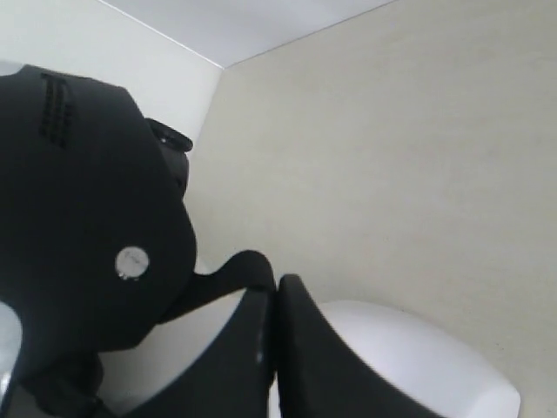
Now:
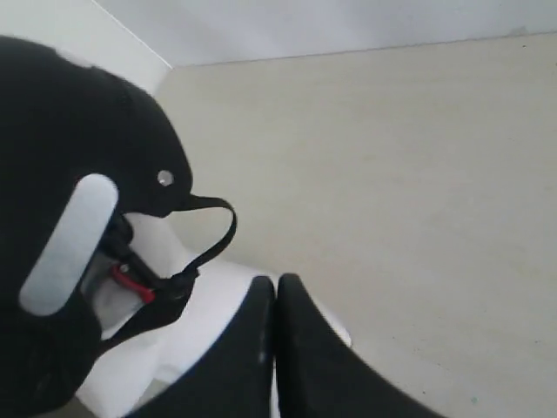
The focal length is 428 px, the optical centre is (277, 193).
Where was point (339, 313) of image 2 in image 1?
[474, 349]
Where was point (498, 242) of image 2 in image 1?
out of view
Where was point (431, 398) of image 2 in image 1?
out of view
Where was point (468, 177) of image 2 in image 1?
out of view
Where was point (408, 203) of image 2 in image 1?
[545, 173]
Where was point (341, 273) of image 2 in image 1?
[463, 289]
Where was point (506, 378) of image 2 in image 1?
out of view
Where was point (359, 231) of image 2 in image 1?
[475, 225]
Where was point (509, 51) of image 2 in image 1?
out of view
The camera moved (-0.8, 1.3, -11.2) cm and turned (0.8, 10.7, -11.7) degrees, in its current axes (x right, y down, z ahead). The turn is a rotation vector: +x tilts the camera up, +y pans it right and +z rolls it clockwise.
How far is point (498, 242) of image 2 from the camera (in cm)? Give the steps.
Same point in image 1: out of view, so can't triangulate
Estimated depth: about 37.4 cm
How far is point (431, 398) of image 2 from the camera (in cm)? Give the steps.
Same point in image 1: out of view, so can't triangulate
Estimated depth: about 34.4 cm
